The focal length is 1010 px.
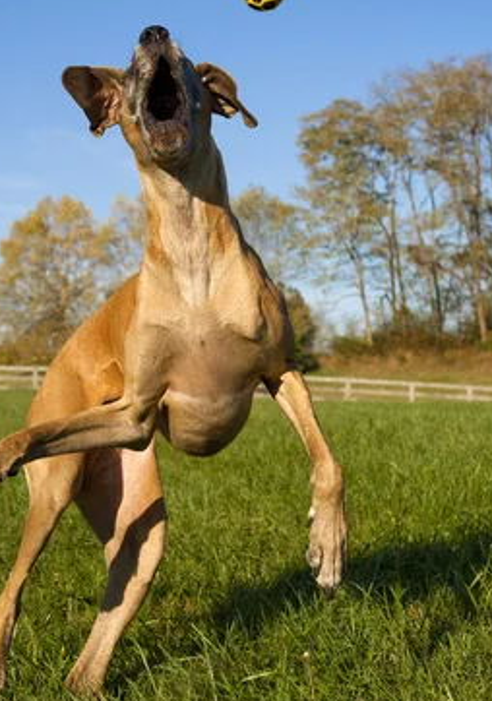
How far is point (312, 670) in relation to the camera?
10.9ft

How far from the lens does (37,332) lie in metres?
52.1

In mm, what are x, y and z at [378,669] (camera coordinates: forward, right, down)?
(3294, 423, 1020)

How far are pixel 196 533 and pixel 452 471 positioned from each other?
1689 millimetres

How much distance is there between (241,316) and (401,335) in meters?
39.1

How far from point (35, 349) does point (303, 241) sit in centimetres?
1672

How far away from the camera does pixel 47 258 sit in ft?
171

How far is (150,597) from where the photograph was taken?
492cm

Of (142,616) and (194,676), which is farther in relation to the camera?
(142,616)

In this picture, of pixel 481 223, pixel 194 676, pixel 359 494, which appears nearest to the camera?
pixel 194 676

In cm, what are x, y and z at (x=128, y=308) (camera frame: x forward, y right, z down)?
(414, -48, -17)

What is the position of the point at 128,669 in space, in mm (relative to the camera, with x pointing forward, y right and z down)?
(4067, -472, 1278)

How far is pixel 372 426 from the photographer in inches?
378

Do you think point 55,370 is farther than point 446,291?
No

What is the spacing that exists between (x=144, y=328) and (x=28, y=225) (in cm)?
5032

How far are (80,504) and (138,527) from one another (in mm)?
365

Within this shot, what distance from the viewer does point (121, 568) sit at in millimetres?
4154

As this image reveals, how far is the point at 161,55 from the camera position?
372cm

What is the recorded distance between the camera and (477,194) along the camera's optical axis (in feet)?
134

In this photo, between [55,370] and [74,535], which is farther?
[74,535]

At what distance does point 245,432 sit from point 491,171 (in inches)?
1288

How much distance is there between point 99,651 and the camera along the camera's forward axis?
3.89 m

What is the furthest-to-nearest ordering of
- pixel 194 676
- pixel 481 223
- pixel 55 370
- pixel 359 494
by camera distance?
pixel 481 223, pixel 359 494, pixel 55 370, pixel 194 676
